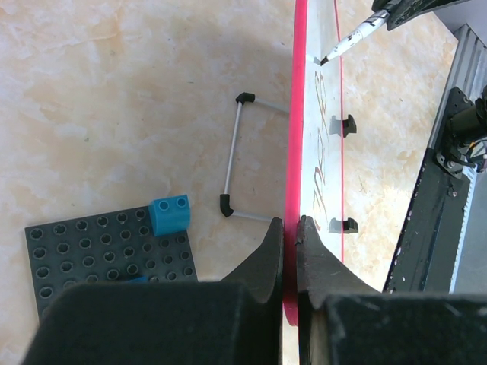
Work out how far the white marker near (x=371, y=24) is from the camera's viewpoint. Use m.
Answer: Roughly 0.230 meters from the viewpoint.
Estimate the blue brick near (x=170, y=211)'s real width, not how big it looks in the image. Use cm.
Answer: Just about 3.4 centimeters.
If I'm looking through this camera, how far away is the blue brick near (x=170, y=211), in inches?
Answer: It's roughly 11.7 inches from the lens.
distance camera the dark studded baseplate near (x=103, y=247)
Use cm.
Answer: That's 29.1 centimeters.
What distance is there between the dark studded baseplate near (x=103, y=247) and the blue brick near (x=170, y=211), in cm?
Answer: Approximately 6.7 centimeters.
